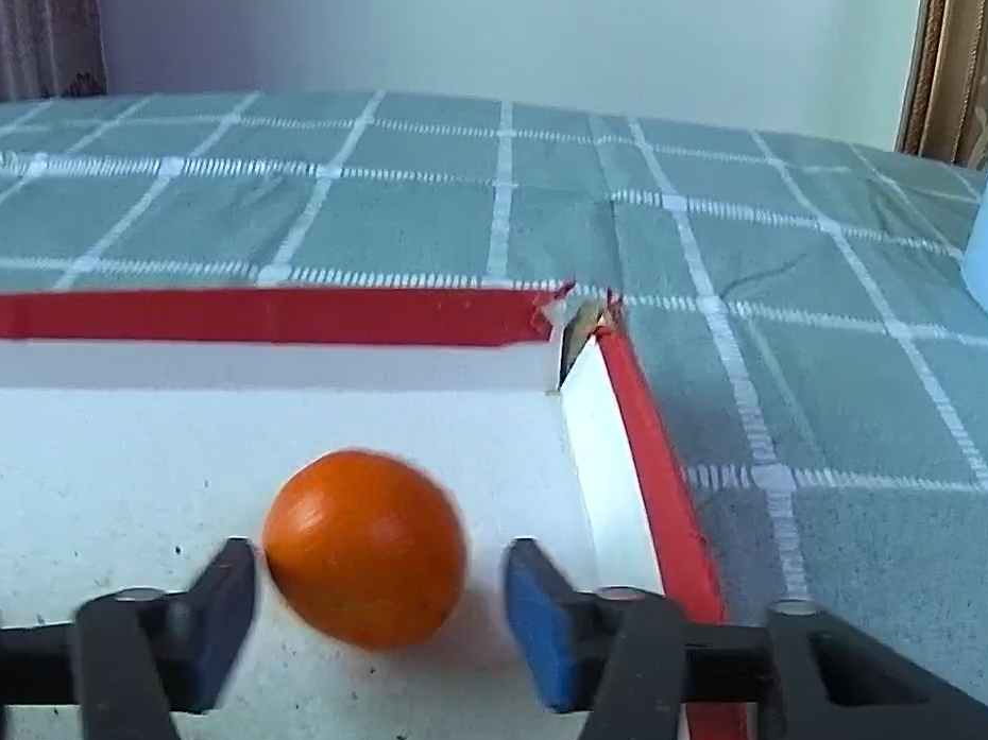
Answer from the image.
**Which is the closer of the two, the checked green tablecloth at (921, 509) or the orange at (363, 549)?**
The orange, I think.

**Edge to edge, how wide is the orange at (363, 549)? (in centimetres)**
Close to 3.8 centimetres.

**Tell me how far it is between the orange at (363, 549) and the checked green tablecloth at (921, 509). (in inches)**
Straight line: 7.4 inches.

